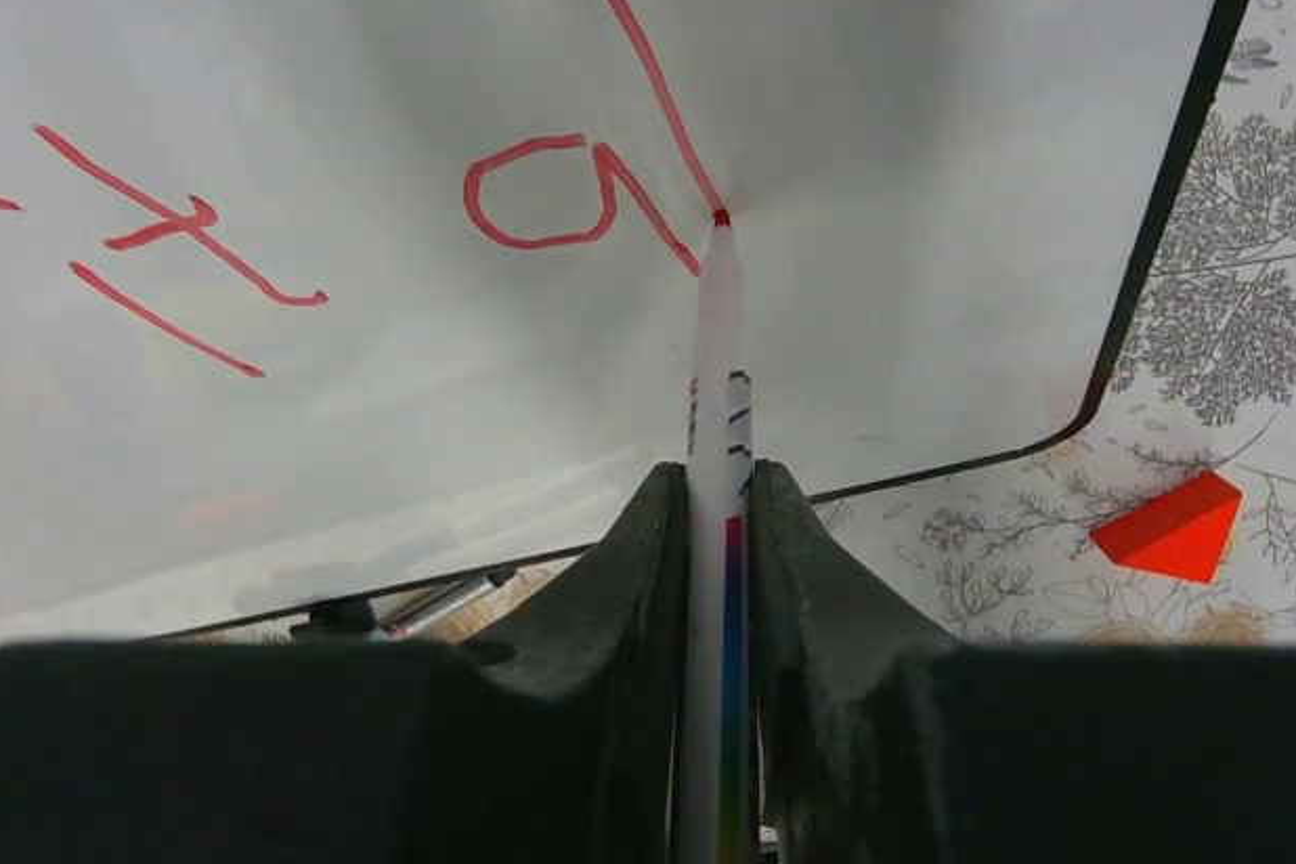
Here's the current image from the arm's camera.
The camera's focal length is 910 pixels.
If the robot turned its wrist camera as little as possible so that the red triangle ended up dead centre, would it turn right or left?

right

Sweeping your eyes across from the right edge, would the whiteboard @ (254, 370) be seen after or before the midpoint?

after

